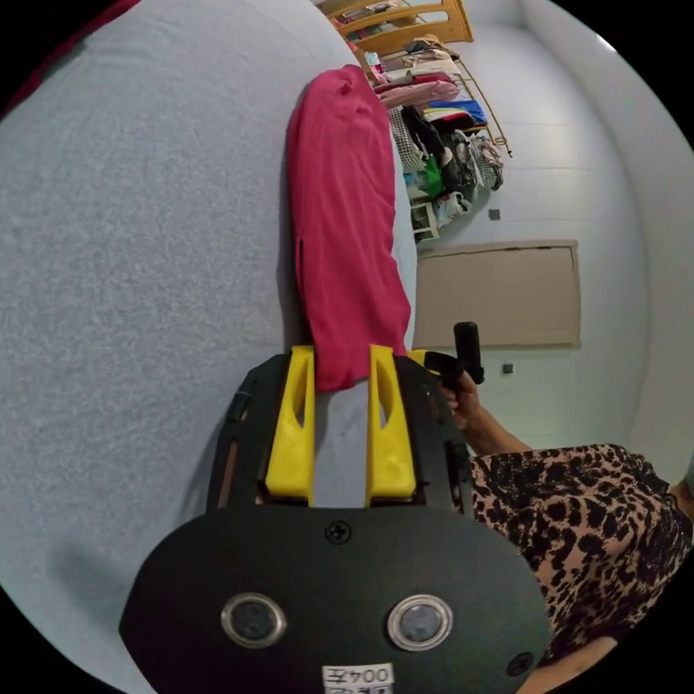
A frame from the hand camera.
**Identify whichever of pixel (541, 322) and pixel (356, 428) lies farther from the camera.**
pixel (541, 322)

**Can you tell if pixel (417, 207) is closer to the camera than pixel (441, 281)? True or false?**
True

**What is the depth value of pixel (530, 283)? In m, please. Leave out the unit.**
1.60

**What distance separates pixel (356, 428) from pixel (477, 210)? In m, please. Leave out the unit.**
2.23

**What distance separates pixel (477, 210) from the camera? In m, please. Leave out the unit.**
1.67

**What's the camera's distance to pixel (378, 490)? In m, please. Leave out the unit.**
0.06

